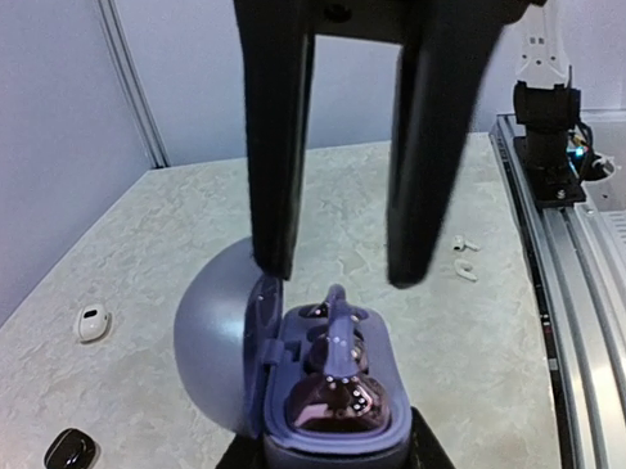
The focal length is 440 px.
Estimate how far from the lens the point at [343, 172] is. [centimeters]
68.7 centimeters
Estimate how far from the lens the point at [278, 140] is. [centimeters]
6.4 centimeters
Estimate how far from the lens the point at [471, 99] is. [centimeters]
6.1 centimeters
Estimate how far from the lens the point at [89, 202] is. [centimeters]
76.4 centimeters
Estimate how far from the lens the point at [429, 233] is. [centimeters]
6.8 centimeters
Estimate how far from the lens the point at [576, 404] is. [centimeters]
28.1 centimeters
